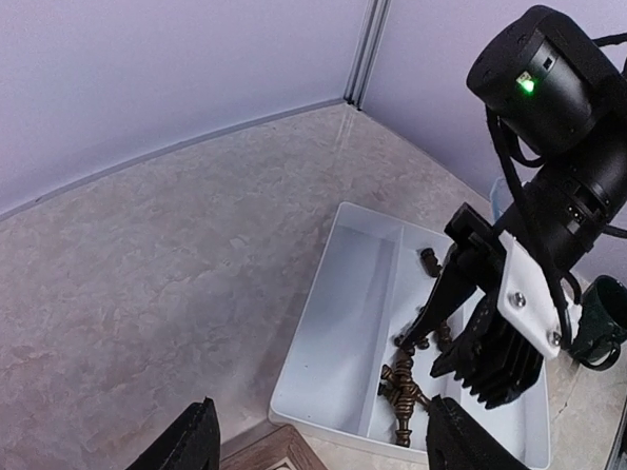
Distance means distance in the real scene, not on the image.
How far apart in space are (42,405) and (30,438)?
3.4 centimetres

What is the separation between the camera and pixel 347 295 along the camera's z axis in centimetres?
39.2

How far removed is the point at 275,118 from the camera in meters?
0.66

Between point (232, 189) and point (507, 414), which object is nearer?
point (507, 414)

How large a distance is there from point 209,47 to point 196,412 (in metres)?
0.52

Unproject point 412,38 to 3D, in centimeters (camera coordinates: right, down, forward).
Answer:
(19.1, -38.0, 63.6)

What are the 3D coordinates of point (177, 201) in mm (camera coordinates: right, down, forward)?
(-170, -42, 445)

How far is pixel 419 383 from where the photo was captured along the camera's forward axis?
0.33 m

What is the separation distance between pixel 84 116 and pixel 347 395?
456mm

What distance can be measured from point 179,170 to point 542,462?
0.55 m

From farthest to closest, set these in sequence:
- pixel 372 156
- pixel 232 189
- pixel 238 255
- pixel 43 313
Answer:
pixel 372 156, pixel 232 189, pixel 238 255, pixel 43 313

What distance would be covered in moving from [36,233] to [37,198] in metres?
0.09

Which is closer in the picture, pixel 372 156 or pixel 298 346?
pixel 298 346

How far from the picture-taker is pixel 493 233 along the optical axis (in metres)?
0.19

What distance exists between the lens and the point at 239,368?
31.5 centimetres

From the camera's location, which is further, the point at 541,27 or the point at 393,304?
the point at 393,304

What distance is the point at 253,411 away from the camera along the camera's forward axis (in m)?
0.29

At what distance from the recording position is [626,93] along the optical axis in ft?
0.42

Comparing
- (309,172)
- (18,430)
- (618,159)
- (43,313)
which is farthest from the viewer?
(309,172)

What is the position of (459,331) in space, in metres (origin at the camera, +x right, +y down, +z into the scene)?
(0.157, 0.104, 0.371)

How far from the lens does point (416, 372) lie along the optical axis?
1.108 feet

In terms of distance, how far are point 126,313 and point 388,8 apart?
696mm

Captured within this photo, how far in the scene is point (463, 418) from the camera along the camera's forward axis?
0.249 feet
